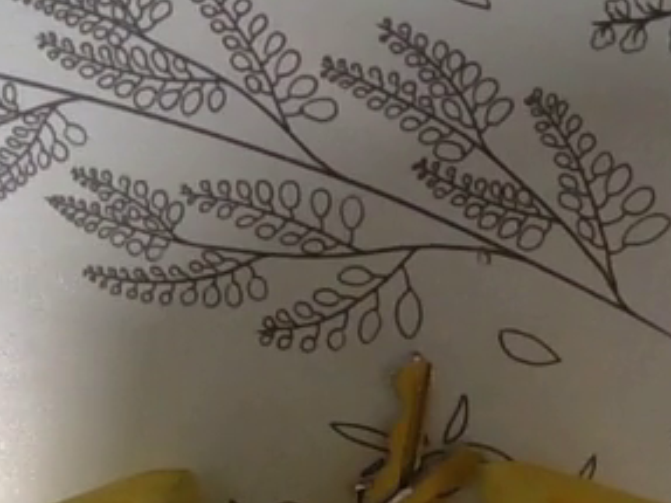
Find the depth of the point at [625, 78]. I need it in centimetres. No need to be exact. about 9 cm
the depth at the point at [234, 361]? I need it in centimetres. No need to be exact. about 9 cm
What is the depth value of the point at [97, 200]? I need it in centimetres. No need to be exact. about 9 cm
What's the distance from my viewpoint to the point at [669, 492]? I need it in centimetres. No need to be exact. about 10 cm
Under 4.4 cm from the camera, the point at [590, 209]? Write 1 for yes and 0 for no. 0
What's the camera's distance to the point at [503, 19]? I need it in centimetres. No need to be exact. about 9 cm
